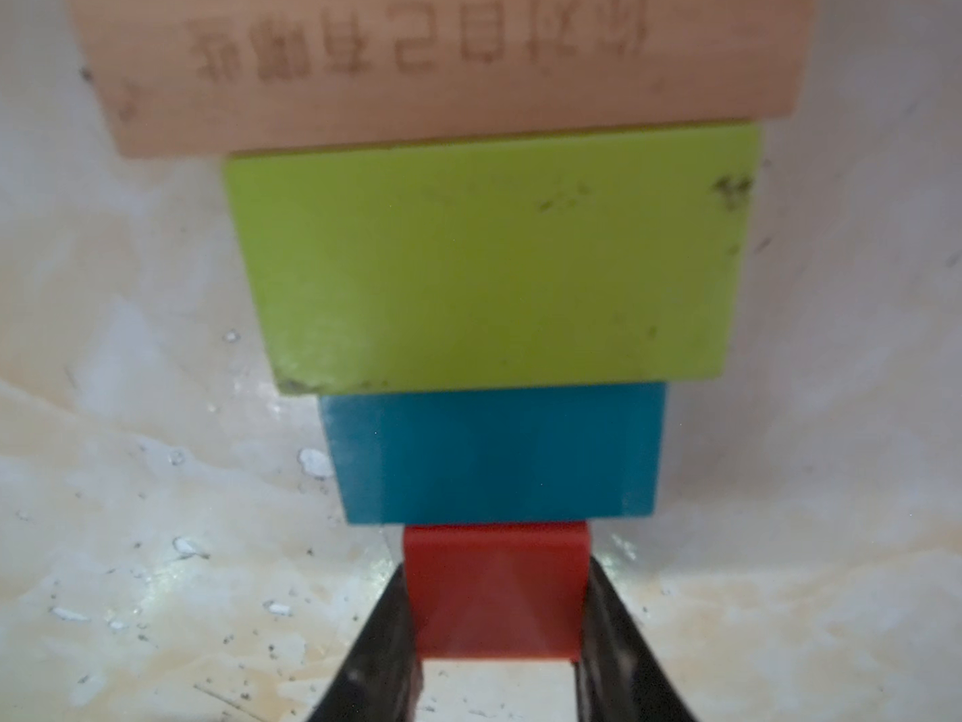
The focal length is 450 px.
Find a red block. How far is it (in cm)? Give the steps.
Location: (496, 602)
Edges: (408, 591), (586, 591)
Span in the image = 586 - 408 = 178 px
True span ≈ 3.0 cm
Distance from the camera = focal length · true span / span in the image = 450 · 3.0 / 178 = 7.6 cm
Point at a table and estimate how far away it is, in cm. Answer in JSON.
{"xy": [36, 427], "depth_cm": 8.4}
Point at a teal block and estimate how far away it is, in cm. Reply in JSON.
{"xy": [493, 454], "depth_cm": 6.7}
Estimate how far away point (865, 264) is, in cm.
7.0
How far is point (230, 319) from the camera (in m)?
0.075
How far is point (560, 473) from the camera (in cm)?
6.8
